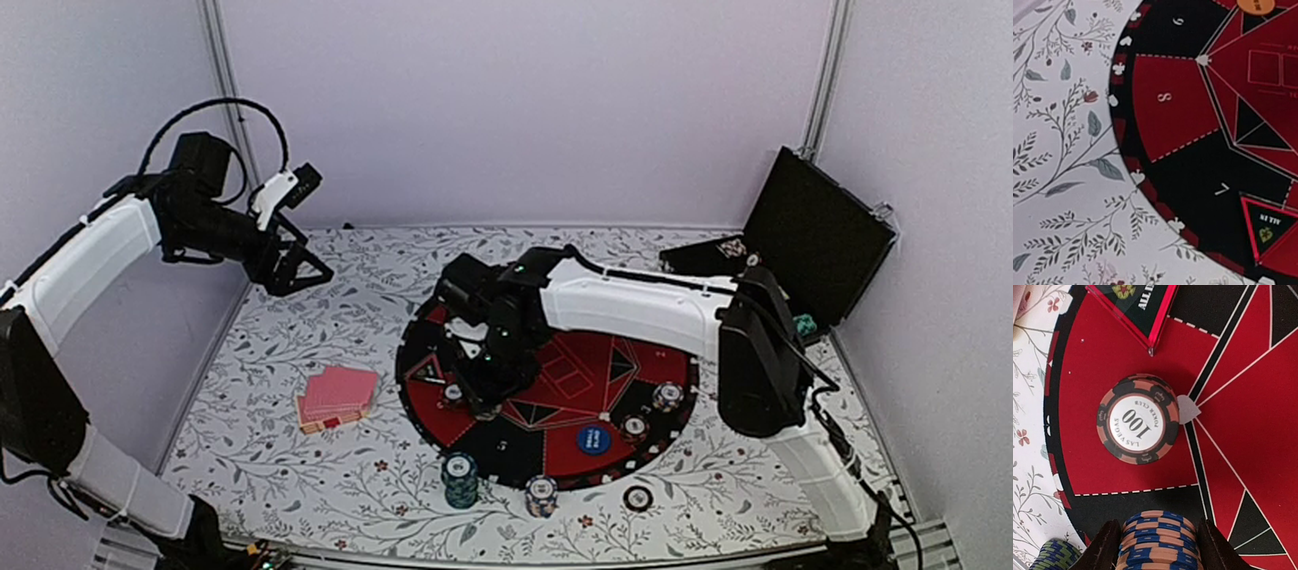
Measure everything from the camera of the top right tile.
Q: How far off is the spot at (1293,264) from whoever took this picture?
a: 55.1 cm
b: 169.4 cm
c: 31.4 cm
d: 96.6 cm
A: c
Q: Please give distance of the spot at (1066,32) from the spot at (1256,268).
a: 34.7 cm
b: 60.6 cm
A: a
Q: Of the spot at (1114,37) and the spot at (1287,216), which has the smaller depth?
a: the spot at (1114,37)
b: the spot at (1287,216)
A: b
